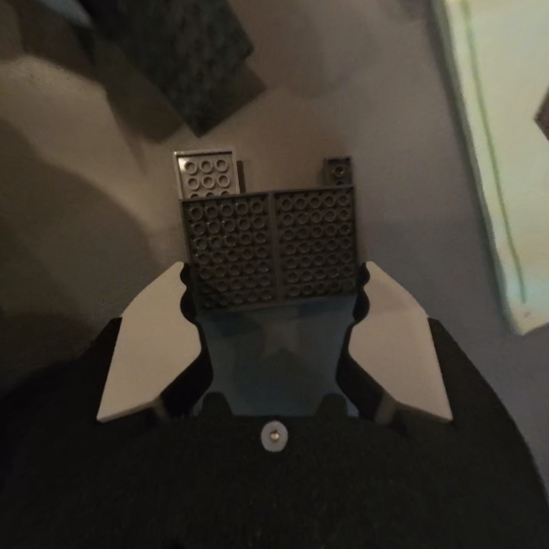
Measured from the camera, point (325, 317) is 14.5cm away.
Out of point (117, 33) and point (12, 459), the one further from the camera is point (12, 459).
A straight line from point (12, 459) to the upside-down dark grey plate assembly near (269, 248) would be 19.6cm long.
A straight line from point (202, 171) to point (173, 139) would be 3.0cm long.
In this image, the depth of the upside-down dark grey plate assembly near (269, 248) is roughly 12.8cm.
